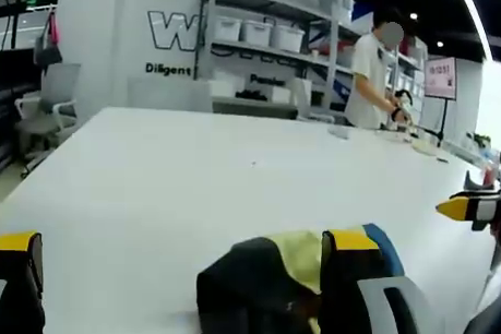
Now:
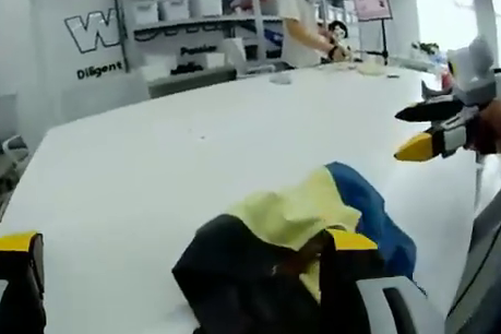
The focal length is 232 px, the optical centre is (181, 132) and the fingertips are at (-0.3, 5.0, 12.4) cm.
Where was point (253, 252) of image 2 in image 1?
[278, 284]
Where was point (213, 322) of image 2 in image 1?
out of view
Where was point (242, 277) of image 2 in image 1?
[258, 303]
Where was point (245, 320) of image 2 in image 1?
out of view
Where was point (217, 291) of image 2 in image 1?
[229, 309]
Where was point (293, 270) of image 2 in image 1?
[305, 311]
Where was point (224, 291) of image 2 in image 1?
[235, 310]
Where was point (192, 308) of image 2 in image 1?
[200, 317]
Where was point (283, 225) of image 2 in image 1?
[312, 266]
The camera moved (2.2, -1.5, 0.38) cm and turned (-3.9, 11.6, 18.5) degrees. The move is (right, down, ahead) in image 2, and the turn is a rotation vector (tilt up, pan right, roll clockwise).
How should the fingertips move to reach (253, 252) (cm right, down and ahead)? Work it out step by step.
In image 1: (278, 284)
Lens distortion: too large to triangulate
Estimated depth: about 18.5 cm
Right of the camera: about 6.5 cm
Down from the camera: about 11.0 cm
From the fingertips = (right, down, depth) - fingertips = (6.5, 11.0, 18.5) - (-0.3, 5.0, 12.4) = (6.8, 6.0, 6.1) cm
Would the fingertips close on that exact spot? no
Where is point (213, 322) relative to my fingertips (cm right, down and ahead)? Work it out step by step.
In image 1: out of view, so can't triangulate
Estimated depth: about 13.9 cm
Right of the camera: about 2.6 cm
Down from the camera: about 15.3 cm
From the fingertips = (right, down, depth) - fingertips = (2.6, 15.3, 13.9) - (-0.3, 5.0, 12.4) = (2.9, 10.3, 1.5) cm
Would the fingertips close on that exact spot? no
